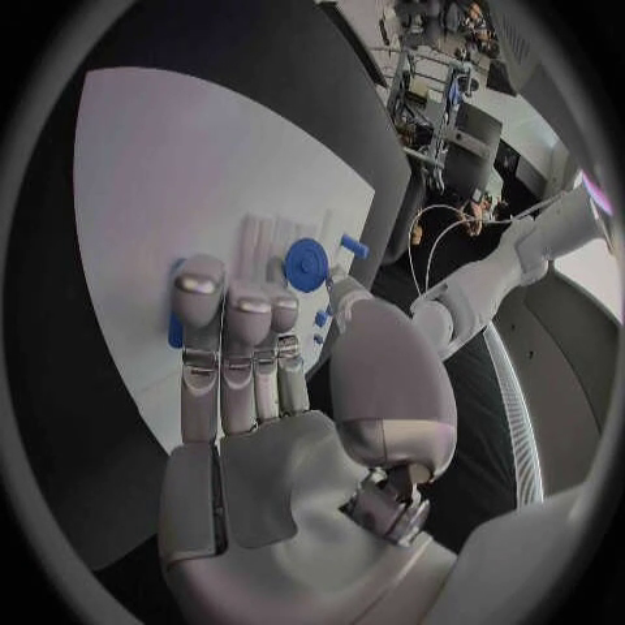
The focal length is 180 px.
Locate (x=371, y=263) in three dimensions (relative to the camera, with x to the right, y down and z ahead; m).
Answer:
(0.208, -0.123, 0.530)

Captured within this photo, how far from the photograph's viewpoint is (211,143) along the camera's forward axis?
0.259 feet

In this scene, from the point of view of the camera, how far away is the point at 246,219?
0.414 ft

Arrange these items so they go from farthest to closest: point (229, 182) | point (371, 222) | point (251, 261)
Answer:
point (371, 222) → point (251, 261) → point (229, 182)

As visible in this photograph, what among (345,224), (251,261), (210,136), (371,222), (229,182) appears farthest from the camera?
(371,222)

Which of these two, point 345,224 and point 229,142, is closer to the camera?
point 229,142

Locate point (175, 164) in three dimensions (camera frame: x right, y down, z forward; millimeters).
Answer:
(-76, -67, 69)

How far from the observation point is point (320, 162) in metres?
0.154

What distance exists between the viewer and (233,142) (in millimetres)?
88

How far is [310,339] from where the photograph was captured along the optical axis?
352mm

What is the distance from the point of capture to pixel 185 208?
0.286ft

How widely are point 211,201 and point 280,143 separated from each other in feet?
0.215

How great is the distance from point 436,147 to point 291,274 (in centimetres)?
136.0

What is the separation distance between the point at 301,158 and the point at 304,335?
0.230 metres

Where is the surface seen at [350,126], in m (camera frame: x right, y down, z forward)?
(0.052, -0.176, 0.160)

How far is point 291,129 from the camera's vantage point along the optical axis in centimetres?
11.2

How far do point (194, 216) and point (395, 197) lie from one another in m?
0.523

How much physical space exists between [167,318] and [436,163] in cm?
134.0

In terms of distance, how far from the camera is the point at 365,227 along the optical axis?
13.20 inches

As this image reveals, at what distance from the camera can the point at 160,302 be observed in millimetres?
98

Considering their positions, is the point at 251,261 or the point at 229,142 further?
the point at 251,261

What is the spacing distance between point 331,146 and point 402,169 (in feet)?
1.239
